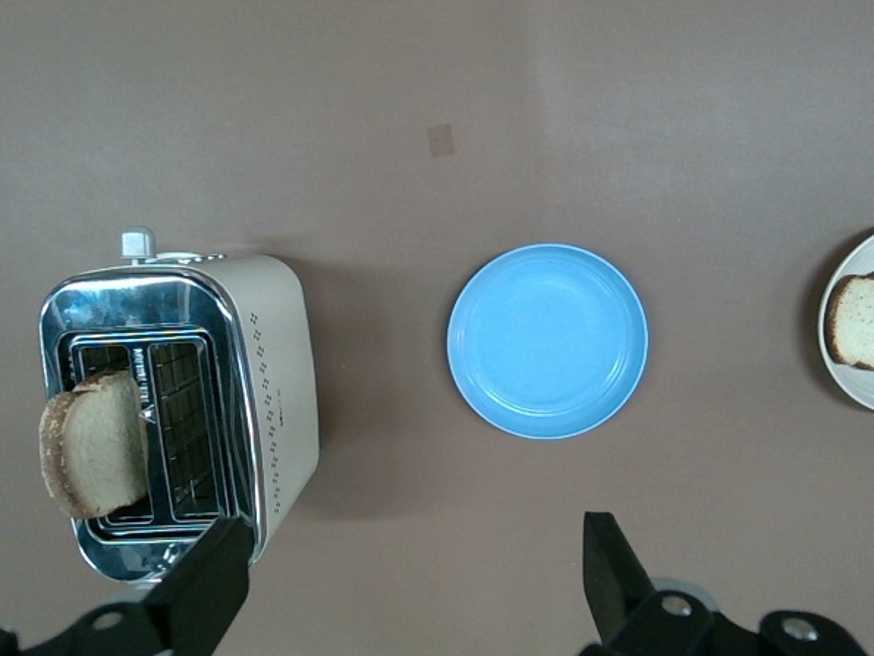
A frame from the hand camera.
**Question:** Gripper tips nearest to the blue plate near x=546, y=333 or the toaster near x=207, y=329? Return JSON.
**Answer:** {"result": "toaster"}

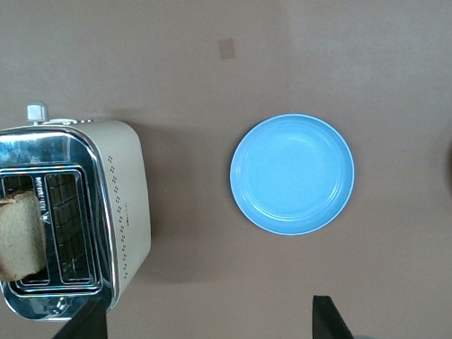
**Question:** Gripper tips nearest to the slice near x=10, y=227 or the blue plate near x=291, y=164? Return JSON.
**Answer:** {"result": "slice"}

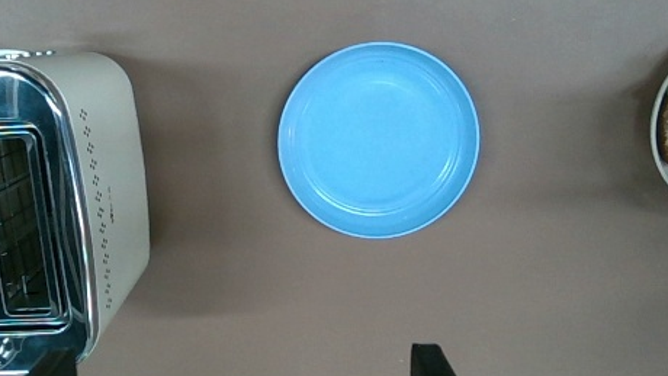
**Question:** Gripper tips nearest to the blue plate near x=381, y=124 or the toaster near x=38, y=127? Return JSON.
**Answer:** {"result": "toaster"}

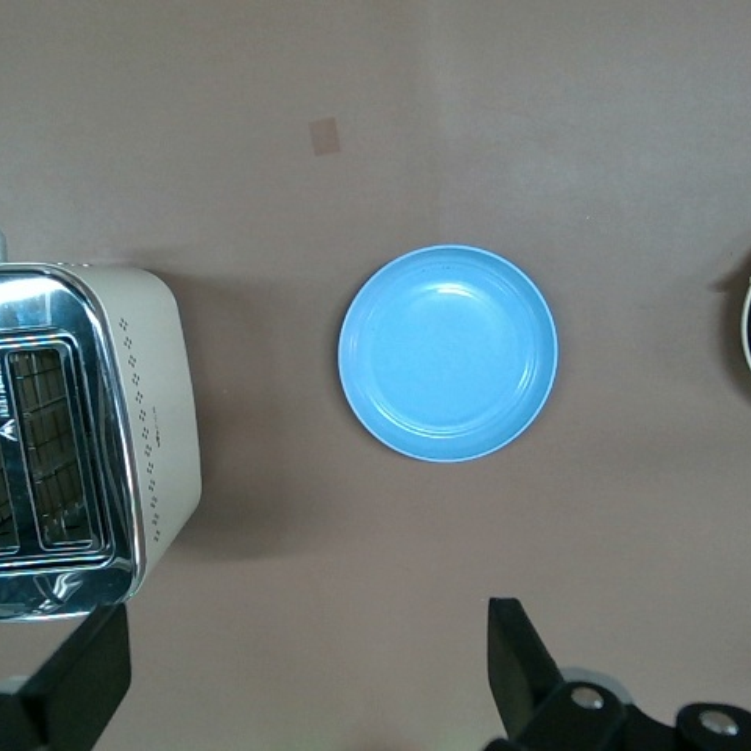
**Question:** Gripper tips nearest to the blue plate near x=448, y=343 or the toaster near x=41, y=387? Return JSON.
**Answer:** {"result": "toaster"}

